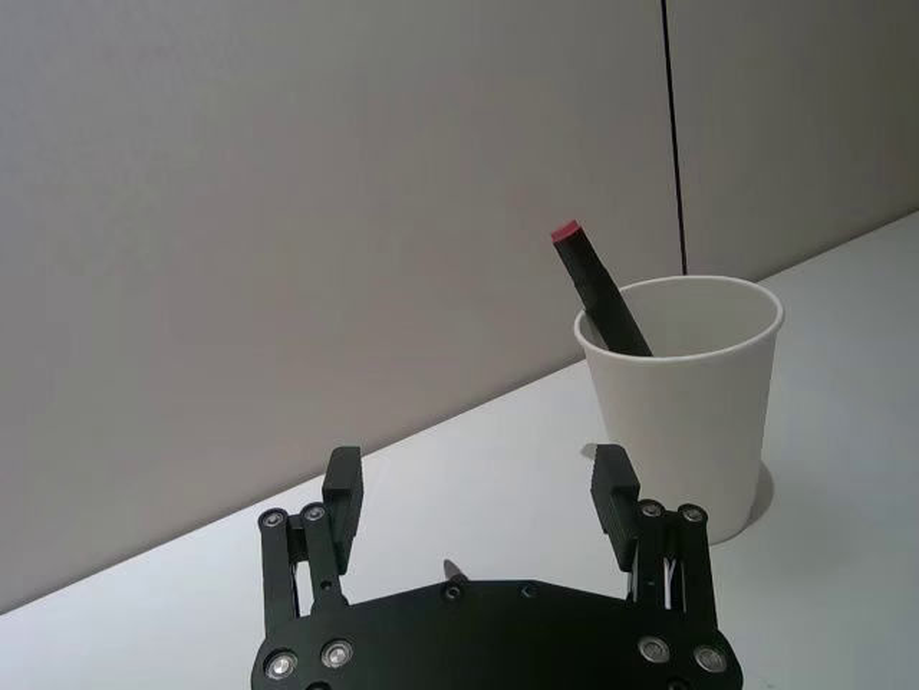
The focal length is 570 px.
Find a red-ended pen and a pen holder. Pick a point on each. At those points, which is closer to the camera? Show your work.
Red-ended pen: at (605, 305), depth ≈ 27.1 cm
Pen holder: at (684, 408), depth ≈ 23.2 cm
Depths: 23.2 < 27.1
Closer to the camera: pen holder
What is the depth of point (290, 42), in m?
0.320
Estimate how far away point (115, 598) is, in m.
0.344
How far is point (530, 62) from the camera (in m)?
0.378
